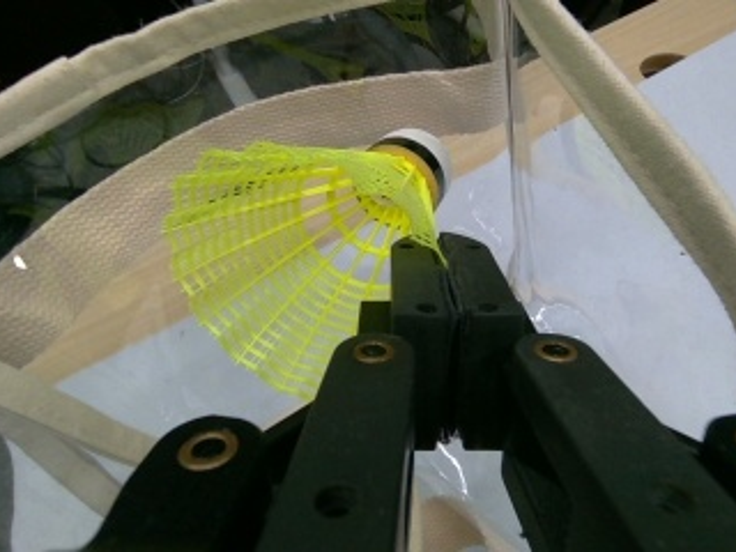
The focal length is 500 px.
Quick one: depth of the surface at <629, 125>?
A: 75 millimetres
B: 43 millimetres
A: 75 millimetres
Quick one: depth of the surface at <709, 263>?
A: 119 millimetres
B: 71 millimetres
B: 71 millimetres
Quick one: depth of the surface at <42, 336>?
A: 36 millimetres
B: 149 millimetres
C: 73 millimetres
B: 149 millimetres
